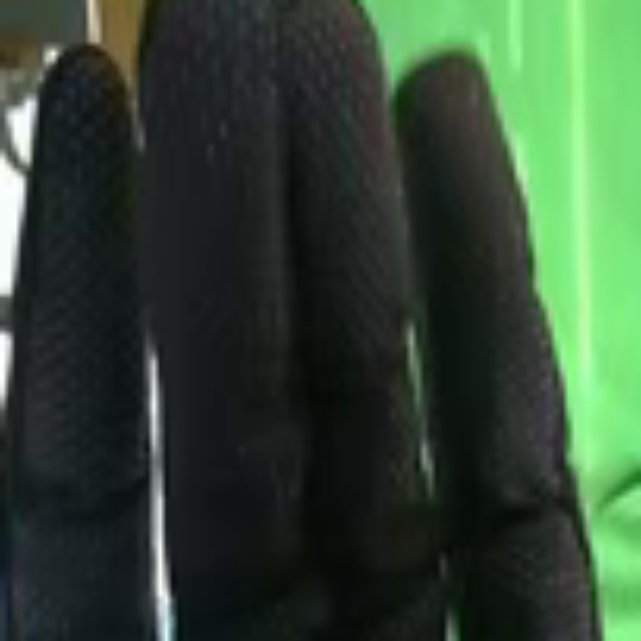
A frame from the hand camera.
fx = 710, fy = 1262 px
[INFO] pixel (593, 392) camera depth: 1353 millimeters.
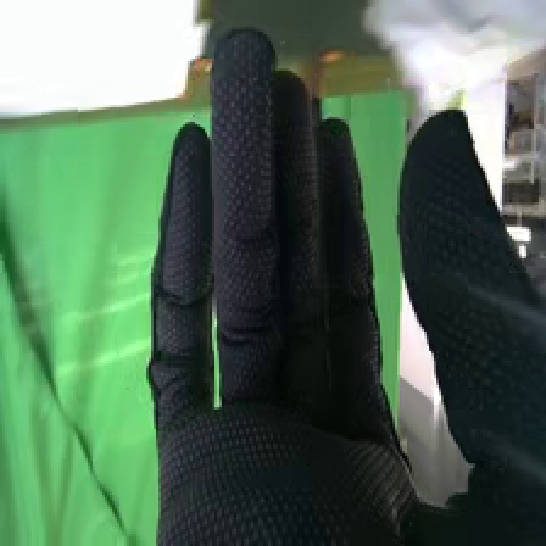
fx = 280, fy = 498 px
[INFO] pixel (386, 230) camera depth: 1384 millimeters.
